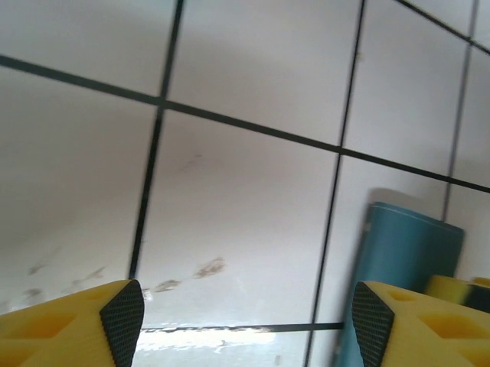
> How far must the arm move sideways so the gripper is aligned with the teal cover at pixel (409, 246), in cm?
Right: 9.5 cm.
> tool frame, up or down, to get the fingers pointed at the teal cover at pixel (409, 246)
Down.
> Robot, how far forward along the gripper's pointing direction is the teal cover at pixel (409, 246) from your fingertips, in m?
0.074 m.
